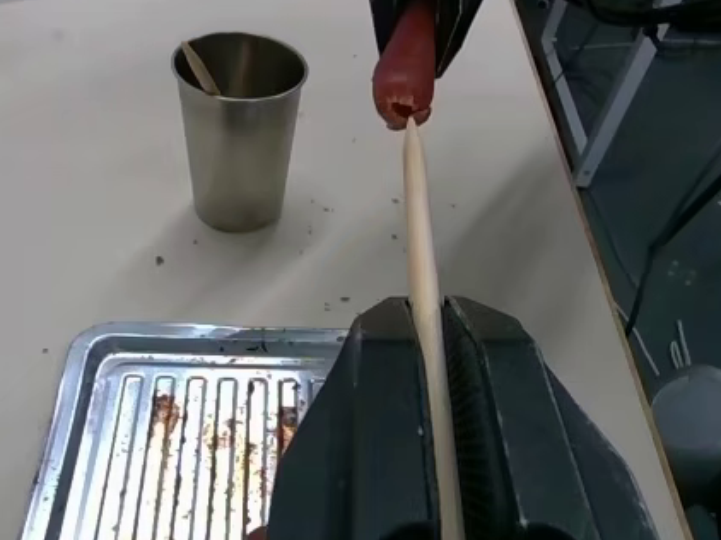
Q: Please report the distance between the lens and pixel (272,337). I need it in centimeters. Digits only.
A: 28.1
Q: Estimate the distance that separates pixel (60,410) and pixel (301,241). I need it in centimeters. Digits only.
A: 13.7
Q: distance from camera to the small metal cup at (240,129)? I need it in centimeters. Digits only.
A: 29.2
